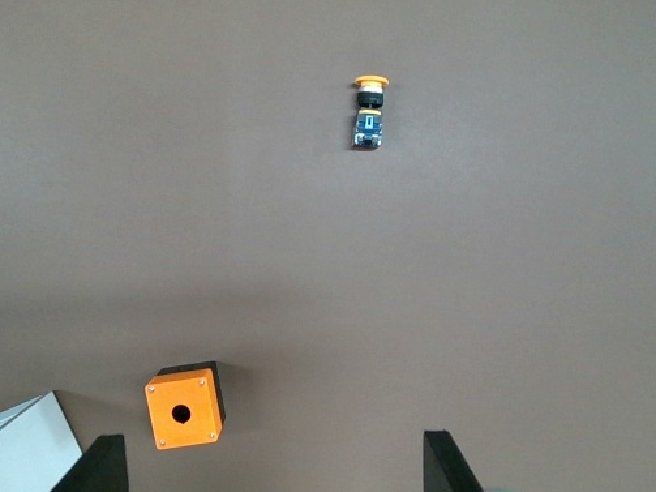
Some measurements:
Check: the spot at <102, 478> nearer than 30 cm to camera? yes
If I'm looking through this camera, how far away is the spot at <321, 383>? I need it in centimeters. 63.4 cm
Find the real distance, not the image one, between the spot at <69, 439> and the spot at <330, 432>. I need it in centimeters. 33.1 cm
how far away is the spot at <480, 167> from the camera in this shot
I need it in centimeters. 61.9 cm
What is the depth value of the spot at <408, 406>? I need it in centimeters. 64.0 cm
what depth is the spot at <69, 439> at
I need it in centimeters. 61.6 cm
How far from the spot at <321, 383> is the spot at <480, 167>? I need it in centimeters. 33.0 cm
